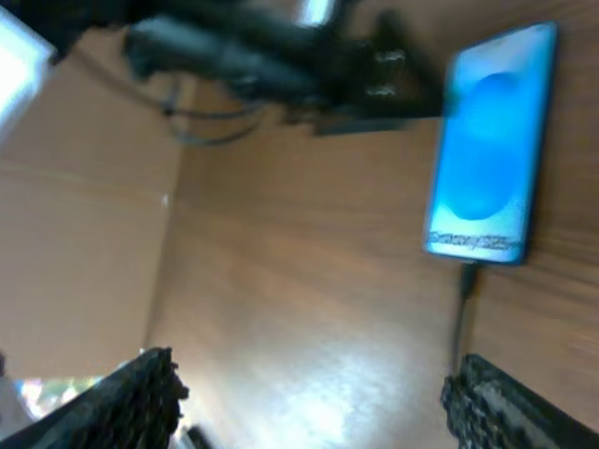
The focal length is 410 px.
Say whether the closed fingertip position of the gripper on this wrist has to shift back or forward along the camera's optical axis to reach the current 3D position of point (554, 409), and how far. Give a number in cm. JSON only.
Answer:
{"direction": "back", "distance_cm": 3.1}

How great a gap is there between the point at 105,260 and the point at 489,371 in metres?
0.900

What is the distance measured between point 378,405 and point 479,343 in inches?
4.21

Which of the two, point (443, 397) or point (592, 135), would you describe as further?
point (443, 397)

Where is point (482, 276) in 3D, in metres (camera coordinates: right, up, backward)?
(0.123, -0.035, -0.267)

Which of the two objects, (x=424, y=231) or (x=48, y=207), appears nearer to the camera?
(x=424, y=231)

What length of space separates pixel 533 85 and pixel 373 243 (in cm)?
17.4

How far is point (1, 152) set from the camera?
74.7 centimetres

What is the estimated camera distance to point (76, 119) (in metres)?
0.796

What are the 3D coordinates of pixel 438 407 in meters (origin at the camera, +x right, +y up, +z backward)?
(0.097, -0.128, -0.278)

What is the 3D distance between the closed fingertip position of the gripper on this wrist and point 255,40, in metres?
0.194

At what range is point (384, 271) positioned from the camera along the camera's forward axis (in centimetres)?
34.3

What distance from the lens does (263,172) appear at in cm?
56.2

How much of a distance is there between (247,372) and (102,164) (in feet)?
1.833

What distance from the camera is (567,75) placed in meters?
0.242

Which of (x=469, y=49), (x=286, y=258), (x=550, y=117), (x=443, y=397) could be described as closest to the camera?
(x=550, y=117)

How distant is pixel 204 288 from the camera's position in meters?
0.670

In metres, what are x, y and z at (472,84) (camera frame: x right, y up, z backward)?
(0.127, 0.103, -0.290)

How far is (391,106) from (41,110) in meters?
0.763

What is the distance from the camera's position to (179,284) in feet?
2.540

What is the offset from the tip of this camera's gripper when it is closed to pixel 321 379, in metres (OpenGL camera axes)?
(0.017, -0.114, -0.293)

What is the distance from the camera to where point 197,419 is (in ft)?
1.969

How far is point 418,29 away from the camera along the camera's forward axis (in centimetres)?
35.9

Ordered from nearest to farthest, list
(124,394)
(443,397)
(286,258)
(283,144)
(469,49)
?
(124,394), (443,397), (469,49), (286,258), (283,144)

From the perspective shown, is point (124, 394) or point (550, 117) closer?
point (124, 394)

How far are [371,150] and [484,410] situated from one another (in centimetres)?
32.6

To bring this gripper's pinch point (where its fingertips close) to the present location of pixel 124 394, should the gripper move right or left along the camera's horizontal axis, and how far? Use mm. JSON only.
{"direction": "left", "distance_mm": 35}
